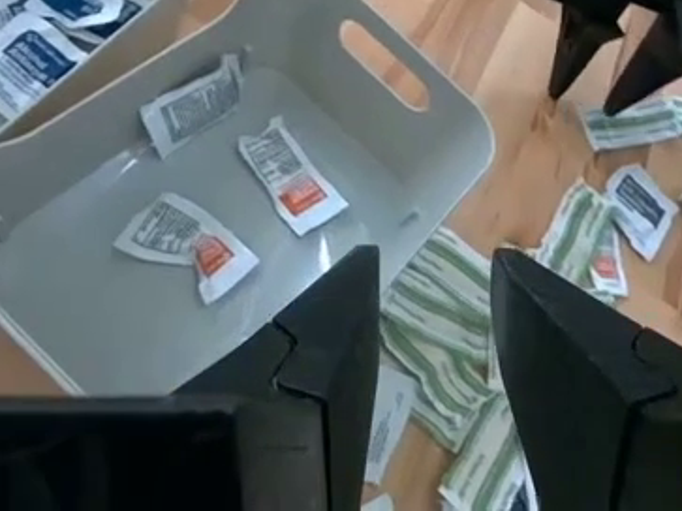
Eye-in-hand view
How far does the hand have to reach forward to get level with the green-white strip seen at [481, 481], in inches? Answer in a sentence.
The axial distance from the jaws to the green-white strip seen at [481, 481] is 4.7 inches.
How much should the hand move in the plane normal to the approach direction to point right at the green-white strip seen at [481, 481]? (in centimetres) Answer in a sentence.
The alignment correction needed for the green-white strip seen at [481, 481] in the end effector's frame is 3.7 centimetres right and 17.4 centimetres down.
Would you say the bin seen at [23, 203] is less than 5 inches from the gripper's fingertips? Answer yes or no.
No.
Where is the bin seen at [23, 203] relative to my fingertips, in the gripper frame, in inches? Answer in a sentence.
Using the gripper's own axes, the move from the fingertips to the bin seen at [23, 203] is 6.3 inches left, 1.7 inches down and 5.4 inches forward.
